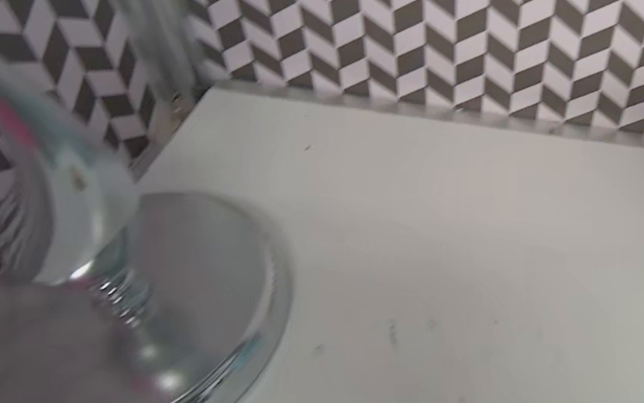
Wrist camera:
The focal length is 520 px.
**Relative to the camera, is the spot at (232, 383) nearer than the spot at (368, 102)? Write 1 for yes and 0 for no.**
1

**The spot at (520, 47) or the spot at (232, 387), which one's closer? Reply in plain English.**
Of the two, the spot at (232, 387) and the spot at (520, 47), the one nearest the camera is the spot at (232, 387).

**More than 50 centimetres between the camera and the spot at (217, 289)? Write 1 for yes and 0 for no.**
0

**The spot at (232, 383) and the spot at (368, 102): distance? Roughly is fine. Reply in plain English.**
The spot at (232, 383) and the spot at (368, 102) are 25 centimetres apart.

